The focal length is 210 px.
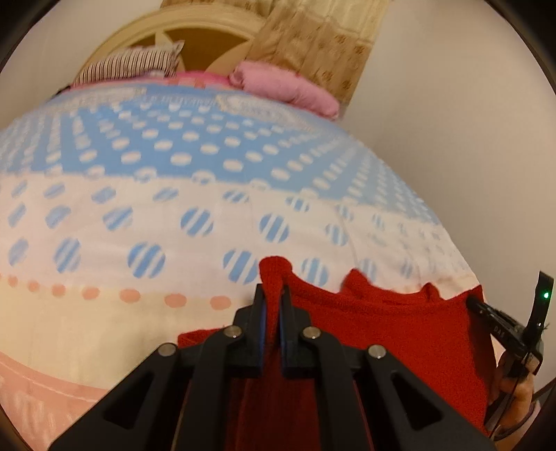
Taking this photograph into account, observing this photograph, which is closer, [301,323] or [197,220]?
[301,323]

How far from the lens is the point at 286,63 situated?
100.0 centimetres

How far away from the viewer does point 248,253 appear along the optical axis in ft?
0.580

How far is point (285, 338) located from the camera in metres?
0.073

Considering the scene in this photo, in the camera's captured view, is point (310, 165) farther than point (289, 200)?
Yes

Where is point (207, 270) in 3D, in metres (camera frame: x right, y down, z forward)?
(-0.048, 0.025, 0.153)

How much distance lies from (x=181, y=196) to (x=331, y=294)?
0.166 m

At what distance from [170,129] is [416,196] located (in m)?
0.697

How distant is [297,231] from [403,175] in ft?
5.244

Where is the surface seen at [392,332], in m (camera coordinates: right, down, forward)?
(0.111, 0.088, 0.158)

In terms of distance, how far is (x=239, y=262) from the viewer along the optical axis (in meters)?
0.168

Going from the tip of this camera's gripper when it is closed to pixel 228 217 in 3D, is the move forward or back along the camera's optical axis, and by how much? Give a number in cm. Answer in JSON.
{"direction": "forward", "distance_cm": 6.6}

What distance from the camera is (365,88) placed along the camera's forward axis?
1.235m

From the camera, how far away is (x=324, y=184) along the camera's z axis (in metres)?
0.334

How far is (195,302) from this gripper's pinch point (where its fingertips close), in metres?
0.052

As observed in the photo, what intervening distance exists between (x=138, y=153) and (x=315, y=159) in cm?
32.6

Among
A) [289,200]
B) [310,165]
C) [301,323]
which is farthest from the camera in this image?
[310,165]

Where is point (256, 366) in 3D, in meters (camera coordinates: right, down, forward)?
(-0.005, 0.044, 0.062)

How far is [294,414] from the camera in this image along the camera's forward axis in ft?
0.290

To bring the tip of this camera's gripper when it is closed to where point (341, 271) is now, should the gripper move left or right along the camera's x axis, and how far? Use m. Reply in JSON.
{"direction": "right", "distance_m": 0.068}

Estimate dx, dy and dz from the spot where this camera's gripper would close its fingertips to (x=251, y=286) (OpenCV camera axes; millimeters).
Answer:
(-15, 2, 27)

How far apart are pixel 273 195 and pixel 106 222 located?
182mm

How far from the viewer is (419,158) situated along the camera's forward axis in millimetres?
1220

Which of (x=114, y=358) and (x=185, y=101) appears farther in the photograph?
(x=185, y=101)

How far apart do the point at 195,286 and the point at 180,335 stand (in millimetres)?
40

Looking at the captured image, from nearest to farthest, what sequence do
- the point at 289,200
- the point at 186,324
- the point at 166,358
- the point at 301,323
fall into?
the point at 166,358, the point at 301,323, the point at 186,324, the point at 289,200

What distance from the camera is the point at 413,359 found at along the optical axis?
0.139 m
